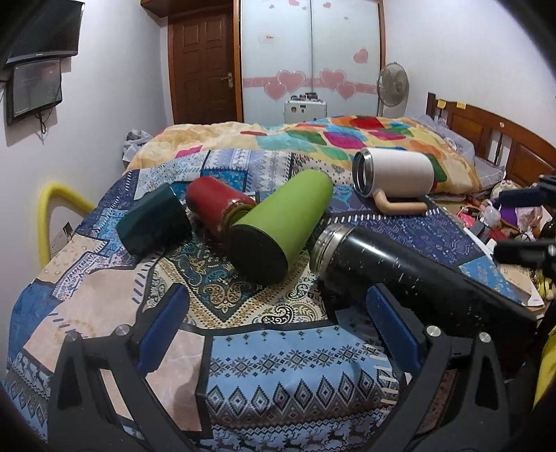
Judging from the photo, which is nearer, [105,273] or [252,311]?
[252,311]

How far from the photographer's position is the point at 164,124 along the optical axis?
85.19 inches

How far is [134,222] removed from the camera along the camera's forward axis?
20.3cm

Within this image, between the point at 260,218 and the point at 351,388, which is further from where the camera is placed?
the point at 260,218

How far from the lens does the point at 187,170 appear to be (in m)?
0.509

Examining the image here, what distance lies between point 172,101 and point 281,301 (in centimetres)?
284.0

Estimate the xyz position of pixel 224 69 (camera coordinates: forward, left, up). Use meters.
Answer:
(2.003, 0.646, 1.840)

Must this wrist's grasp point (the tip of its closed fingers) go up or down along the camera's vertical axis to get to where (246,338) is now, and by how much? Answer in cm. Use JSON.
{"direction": "down", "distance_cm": 5.1}

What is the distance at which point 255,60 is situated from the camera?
156.3cm

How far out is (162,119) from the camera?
2.096 meters

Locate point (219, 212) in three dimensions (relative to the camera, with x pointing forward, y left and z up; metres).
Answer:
(0.214, 0.061, 0.012)

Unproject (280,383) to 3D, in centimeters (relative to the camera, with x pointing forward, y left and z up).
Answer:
(10.9, -0.1, -10.1)

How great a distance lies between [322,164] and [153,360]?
1.881 ft

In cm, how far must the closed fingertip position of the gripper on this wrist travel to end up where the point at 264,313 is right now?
5.1

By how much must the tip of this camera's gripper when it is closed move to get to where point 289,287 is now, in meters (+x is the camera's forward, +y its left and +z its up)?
(0.059, -0.010, -0.023)

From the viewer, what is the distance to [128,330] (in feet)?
0.198

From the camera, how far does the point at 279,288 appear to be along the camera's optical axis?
190 millimetres

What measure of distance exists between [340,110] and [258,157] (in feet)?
5.961

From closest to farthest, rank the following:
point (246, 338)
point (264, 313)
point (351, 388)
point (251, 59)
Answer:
point (351, 388)
point (246, 338)
point (264, 313)
point (251, 59)

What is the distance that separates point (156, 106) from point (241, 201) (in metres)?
2.532

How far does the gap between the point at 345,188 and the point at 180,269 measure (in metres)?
0.297

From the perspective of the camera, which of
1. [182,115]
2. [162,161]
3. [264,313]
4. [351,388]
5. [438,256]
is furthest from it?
[182,115]

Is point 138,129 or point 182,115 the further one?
point 182,115

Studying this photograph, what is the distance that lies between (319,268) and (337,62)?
88.13 inches

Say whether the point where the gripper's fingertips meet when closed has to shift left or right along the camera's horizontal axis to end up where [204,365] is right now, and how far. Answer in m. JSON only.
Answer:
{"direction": "left", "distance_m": 0.052}

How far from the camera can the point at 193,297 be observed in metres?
0.178

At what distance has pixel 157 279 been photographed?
0.187 meters
